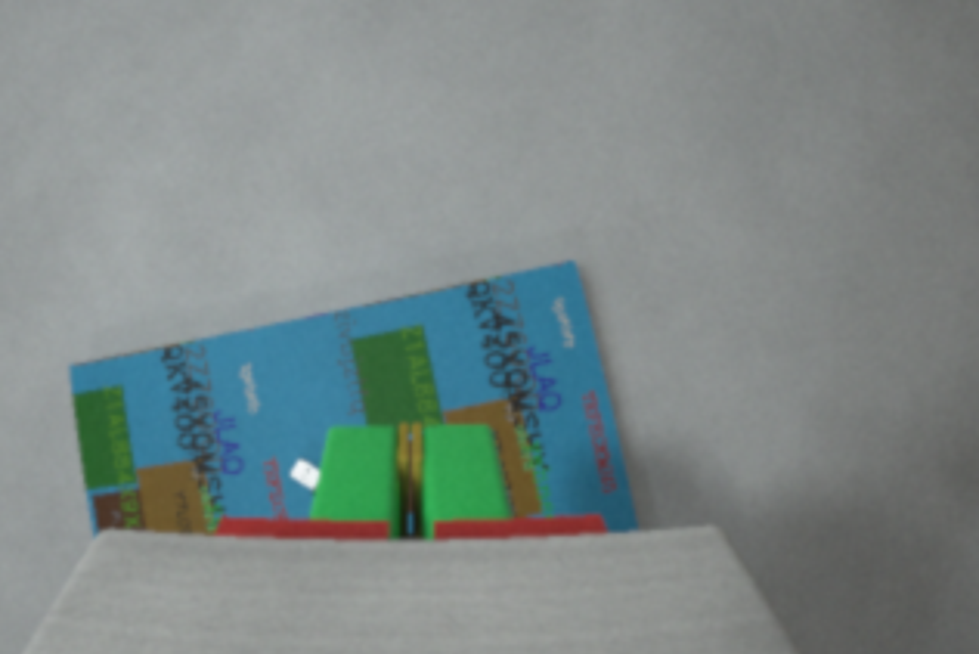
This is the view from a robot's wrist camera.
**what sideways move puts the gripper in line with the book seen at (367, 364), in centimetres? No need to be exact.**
Roughly 2 cm left.

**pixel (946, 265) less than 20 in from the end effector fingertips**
Yes.

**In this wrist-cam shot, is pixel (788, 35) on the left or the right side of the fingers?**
Looks like right.

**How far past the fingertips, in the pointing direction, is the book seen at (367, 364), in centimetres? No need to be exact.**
19 cm in the pointing direction.

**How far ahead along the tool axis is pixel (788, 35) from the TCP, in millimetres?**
Around 279 mm to go.

